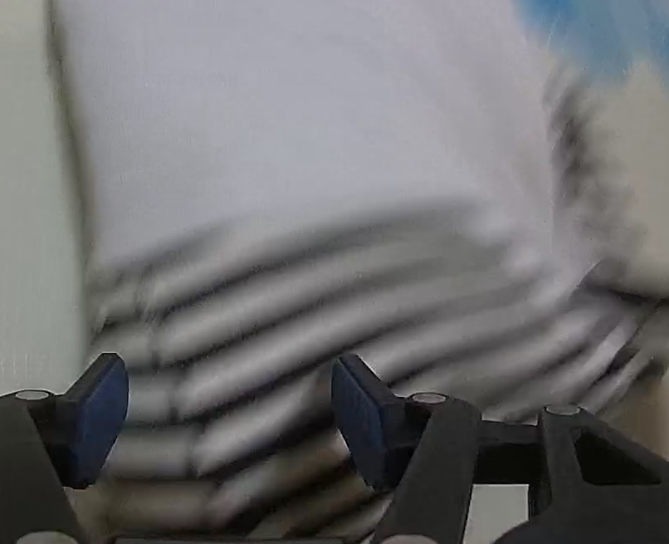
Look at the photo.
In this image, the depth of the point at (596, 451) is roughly 88 millimetres.
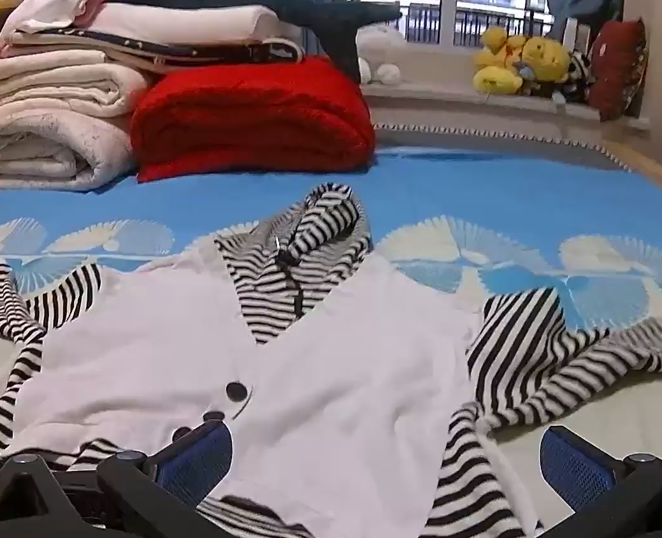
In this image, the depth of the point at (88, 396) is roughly 398 millimetres.
